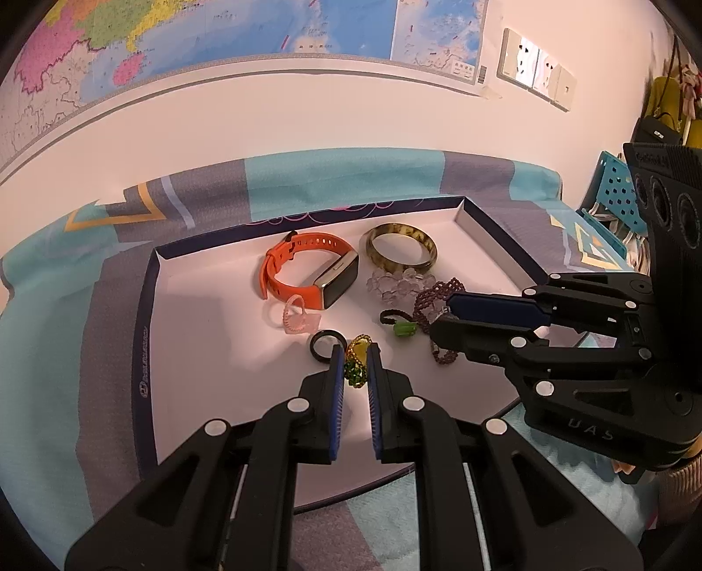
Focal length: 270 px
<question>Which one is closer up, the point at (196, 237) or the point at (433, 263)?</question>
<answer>Pretty sure it's the point at (196, 237).</answer>
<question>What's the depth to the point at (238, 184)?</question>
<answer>It's roughly 24.9 cm from the lens.</answer>
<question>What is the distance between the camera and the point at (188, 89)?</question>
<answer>Its depth is about 17.2 cm.</answer>
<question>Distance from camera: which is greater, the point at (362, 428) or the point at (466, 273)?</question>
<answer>The point at (466, 273) sits farther back.</answer>
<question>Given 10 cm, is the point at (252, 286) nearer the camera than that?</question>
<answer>No.</answer>
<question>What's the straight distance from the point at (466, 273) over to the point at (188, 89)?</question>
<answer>Roughly 31.7 cm in a straight line.</answer>
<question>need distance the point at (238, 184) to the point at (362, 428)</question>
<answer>I get 24.9 cm.</answer>
